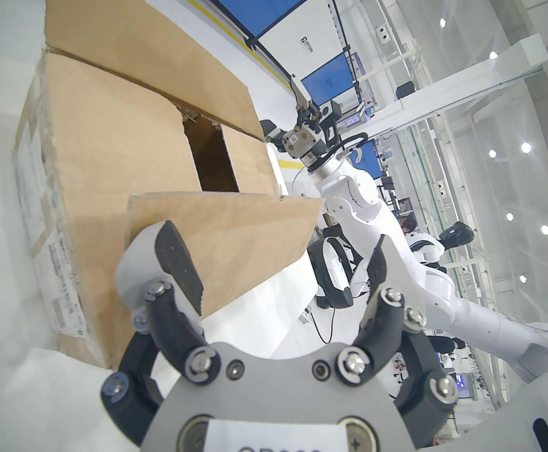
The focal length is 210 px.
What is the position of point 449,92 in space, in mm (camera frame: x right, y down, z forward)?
(4153, -3262, 4593)

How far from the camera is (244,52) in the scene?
7.611 ft

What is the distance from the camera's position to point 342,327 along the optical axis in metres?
2.569

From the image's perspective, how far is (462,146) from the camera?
559.1 centimetres

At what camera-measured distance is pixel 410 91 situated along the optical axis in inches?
211.64

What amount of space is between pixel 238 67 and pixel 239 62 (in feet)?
0.350

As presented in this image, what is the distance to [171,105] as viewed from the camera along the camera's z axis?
0.704 ft

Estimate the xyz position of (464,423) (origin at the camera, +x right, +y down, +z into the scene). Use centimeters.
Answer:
(474.2, 502.1, 444.1)

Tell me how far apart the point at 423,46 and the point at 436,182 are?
382.7 cm

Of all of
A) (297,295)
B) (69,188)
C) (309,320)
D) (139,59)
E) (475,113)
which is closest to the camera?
(69,188)

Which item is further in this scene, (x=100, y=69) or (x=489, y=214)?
(x=489, y=214)

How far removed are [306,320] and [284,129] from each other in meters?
2.397

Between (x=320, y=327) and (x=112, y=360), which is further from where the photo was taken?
(x=320, y=327)

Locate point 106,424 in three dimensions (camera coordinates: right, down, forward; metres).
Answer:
(-0.202, 0.233, 0.214)

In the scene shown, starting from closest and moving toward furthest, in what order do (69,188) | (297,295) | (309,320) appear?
1. (69,188)
2. (297,295)
3. (309,320)

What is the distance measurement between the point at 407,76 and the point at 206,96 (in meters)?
7.764

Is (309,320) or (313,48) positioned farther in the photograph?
(313,48)

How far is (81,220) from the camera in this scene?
0.417 feet

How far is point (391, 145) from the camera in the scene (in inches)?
264.75

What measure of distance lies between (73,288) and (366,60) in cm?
742.7

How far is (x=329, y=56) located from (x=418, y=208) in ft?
18.231

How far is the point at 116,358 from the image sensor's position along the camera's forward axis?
12.8cm

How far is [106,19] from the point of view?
0.560ft
